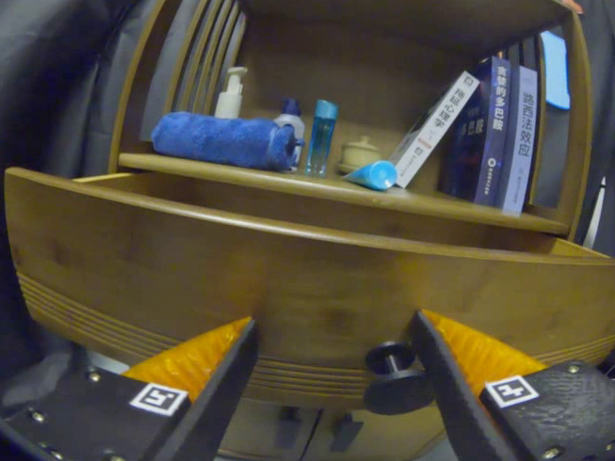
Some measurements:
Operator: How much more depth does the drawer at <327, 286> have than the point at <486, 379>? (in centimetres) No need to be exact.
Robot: Around 6cm
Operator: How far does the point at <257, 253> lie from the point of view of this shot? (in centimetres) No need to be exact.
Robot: Around 14cm
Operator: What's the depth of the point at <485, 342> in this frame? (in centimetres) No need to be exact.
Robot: Around 10cm
